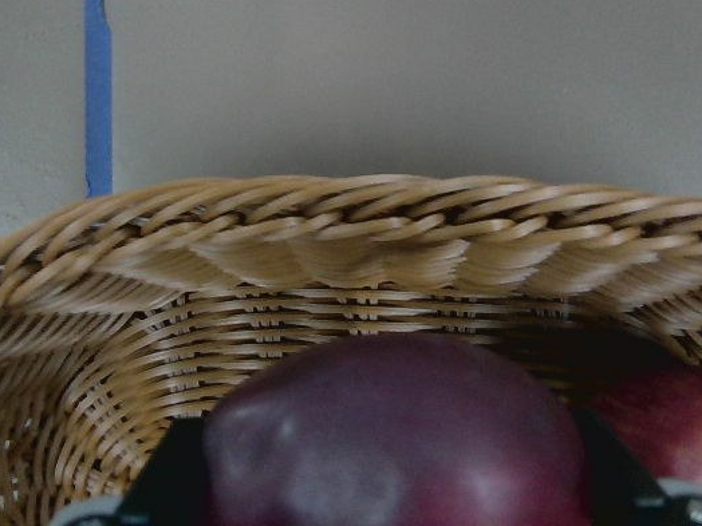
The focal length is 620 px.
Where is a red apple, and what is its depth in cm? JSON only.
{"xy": [386, 428], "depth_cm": 12.8}
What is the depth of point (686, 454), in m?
0.153
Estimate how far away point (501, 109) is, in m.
0.223
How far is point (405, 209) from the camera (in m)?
0.156
